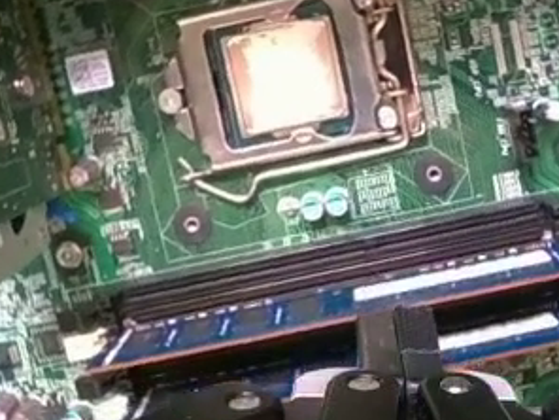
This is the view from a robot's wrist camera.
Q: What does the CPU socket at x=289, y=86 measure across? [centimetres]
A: 5.2 cm.
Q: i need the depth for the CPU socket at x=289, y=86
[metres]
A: 0.219 m.
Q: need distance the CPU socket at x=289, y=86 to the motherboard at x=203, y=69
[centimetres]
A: 2.6 cm.
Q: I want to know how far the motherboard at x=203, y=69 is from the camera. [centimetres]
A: 21.9 cm.
